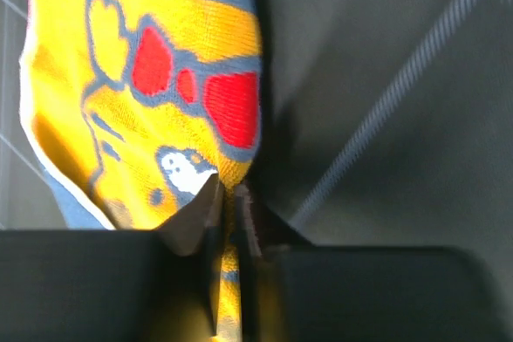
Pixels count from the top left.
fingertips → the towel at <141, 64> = 6 centimetres
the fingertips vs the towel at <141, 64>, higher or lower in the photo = lower
